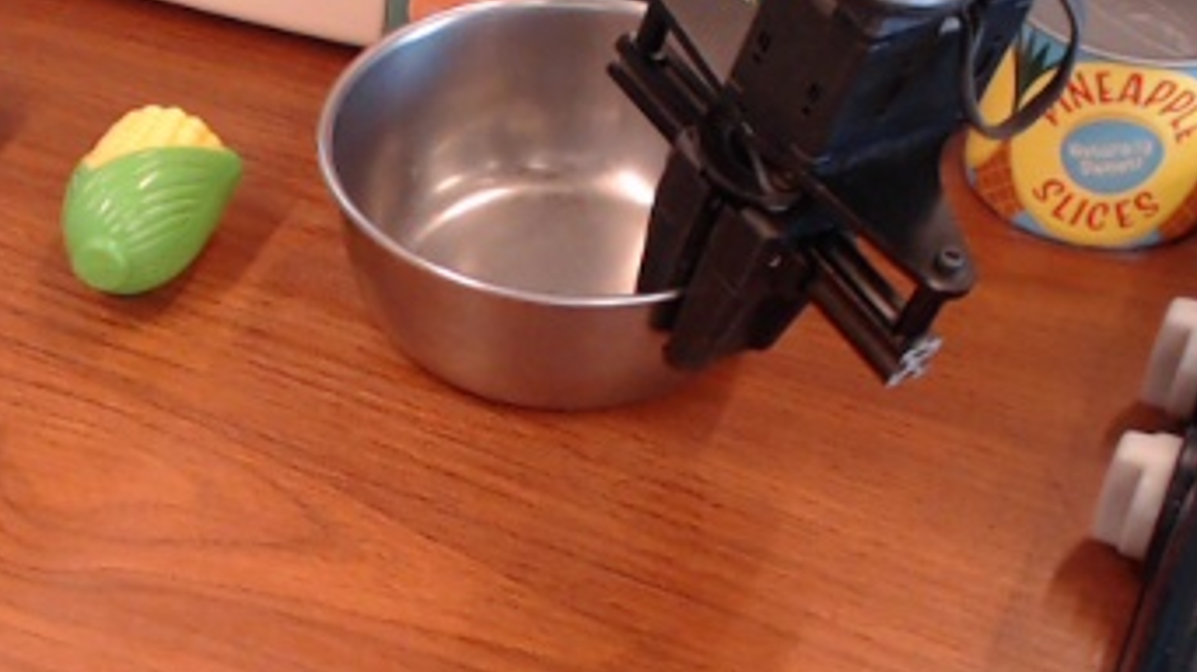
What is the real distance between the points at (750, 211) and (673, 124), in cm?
3.5
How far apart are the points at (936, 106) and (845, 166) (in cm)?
2.4
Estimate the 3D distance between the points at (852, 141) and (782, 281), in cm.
3.3
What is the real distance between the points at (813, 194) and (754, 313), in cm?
2.8
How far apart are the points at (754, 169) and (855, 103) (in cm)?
3.8
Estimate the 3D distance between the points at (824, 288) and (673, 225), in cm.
3.8
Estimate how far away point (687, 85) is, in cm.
46.4
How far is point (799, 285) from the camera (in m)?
0.45
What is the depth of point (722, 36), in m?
0.45
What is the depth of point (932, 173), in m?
0.43
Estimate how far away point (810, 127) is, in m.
0.42
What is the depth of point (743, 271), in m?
0.45
